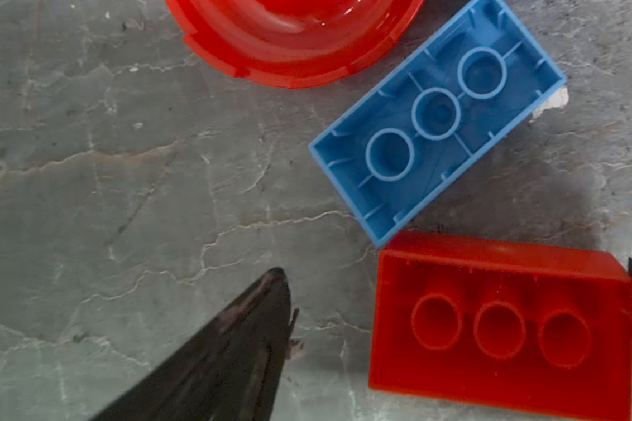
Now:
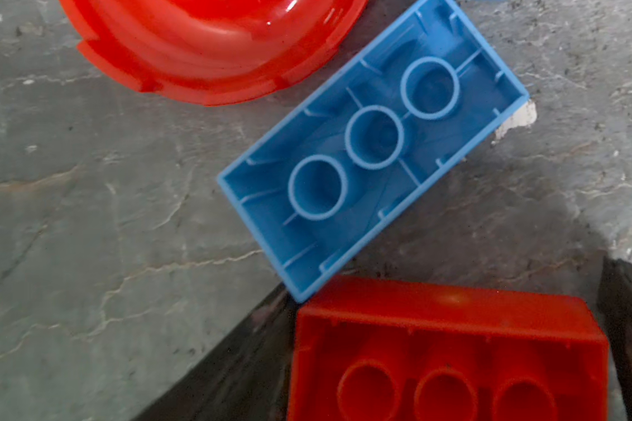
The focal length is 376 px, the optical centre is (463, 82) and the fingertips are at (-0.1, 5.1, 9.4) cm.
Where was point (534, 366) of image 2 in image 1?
[573, 300]
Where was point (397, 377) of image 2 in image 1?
[459, 307]
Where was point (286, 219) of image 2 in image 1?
[361, 181]
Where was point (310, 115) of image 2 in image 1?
[382, 95]
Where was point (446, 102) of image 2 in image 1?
[495, 85]
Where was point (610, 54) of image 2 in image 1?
out of view
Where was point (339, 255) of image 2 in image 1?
[407, 211]
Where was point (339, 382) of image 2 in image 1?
[412, 310]
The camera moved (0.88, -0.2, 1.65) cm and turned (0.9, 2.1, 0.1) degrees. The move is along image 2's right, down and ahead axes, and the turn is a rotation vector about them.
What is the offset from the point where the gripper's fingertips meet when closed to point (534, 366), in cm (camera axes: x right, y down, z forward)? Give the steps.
Same point in image 1: (573, 300)
Lens distortion: small
With the camera's turn undone = (573, 300) rotated by (-0.9, -2.1, -0.1) degrees = (560, 306)
Shift in y = 306 - 366 = -60 px
Pixels from centre = 306 - 82 = 224 px
Depth = (focal length * move down - pixels from centre * move ahead) / shift = (376 * (-0.2) - 224 * 1.65) / (-60) = (-75.2 - 369.6) / (-60) = -444.8 / (-60) = 7.4 cm
Right of the camera ≈ 1.4 cm
Down from the camera ≈ 5.3 cm
Offset = (right, down, depth) - fingertips = (1.4, 5.3, 7.4) - (-0.1, 5.1, 9.4) = (1.5, 0.2, -2.0) cm
Would closing now pinch that exact spot? yes
